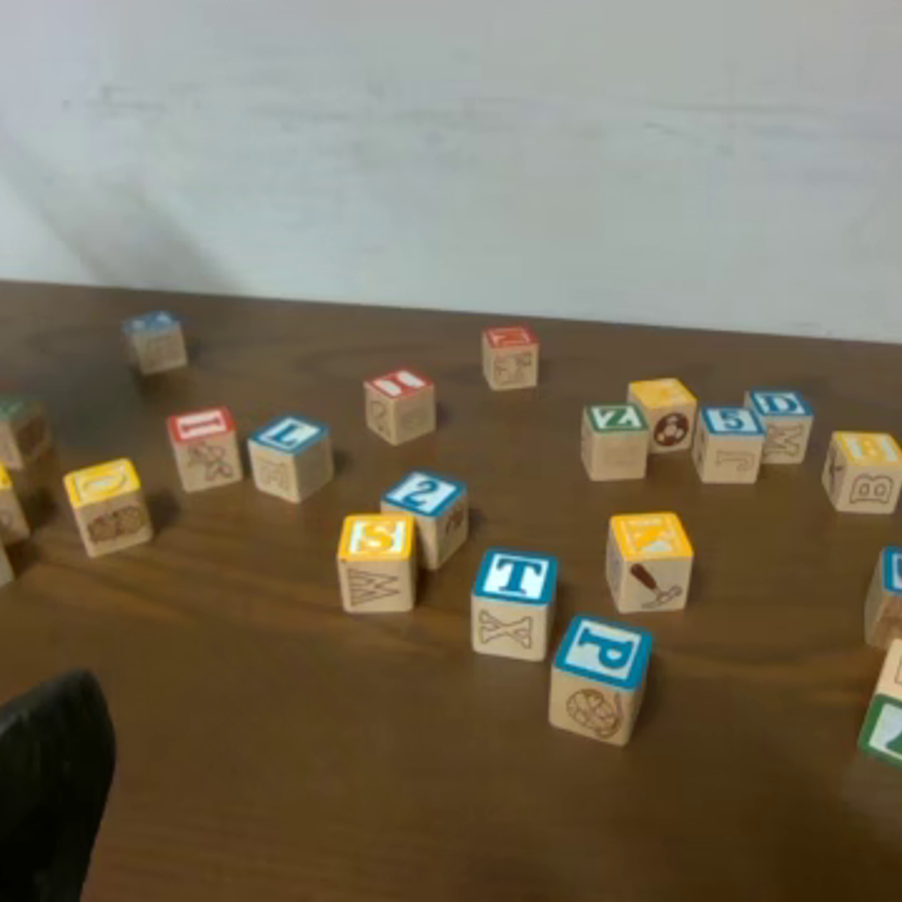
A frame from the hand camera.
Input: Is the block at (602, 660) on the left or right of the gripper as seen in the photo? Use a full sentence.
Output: To center on the block at (602, 660), the arm must translate right.
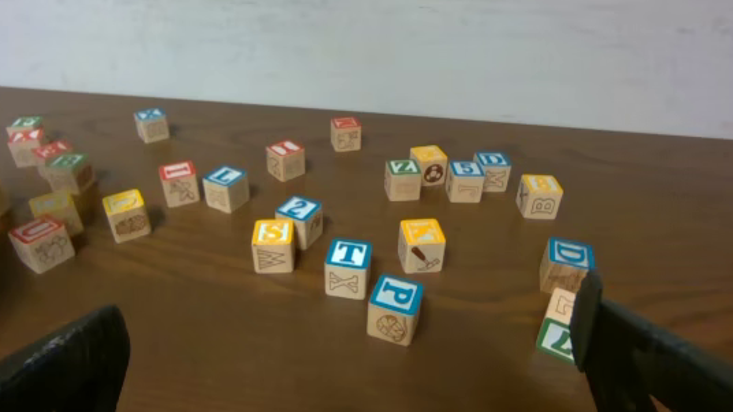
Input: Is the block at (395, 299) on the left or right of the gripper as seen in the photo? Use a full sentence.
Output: To center on the block at (395, 299), the arm must translate right.
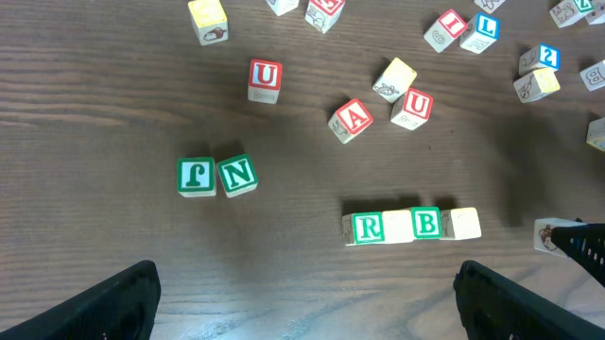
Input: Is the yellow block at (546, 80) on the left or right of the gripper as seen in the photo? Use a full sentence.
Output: To center on the yellow block at (546, 80), the arm must translate right.
